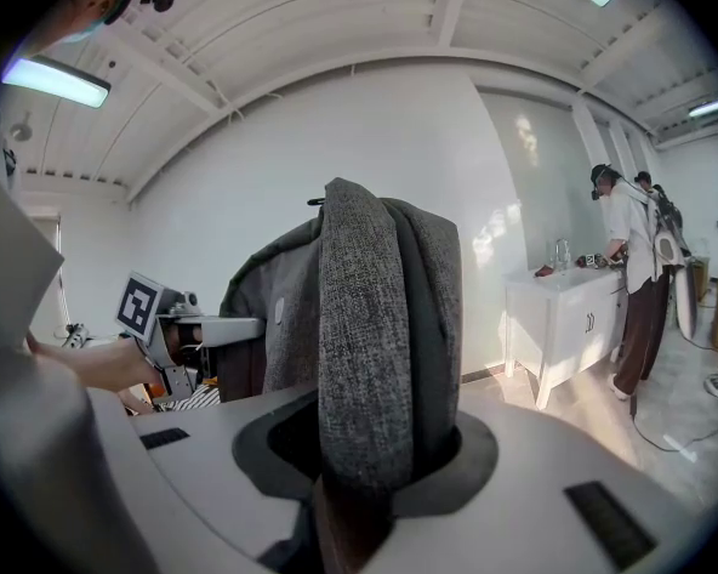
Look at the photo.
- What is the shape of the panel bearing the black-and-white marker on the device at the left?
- The panel is square.
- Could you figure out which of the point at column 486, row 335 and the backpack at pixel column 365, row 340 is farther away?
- the point at column 486, row 335
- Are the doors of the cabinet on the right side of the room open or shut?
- The cabinet doors are shut.
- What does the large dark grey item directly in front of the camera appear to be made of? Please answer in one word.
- Fabric
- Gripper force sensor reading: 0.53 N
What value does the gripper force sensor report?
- The gripper force sensor reports 0.53 N.
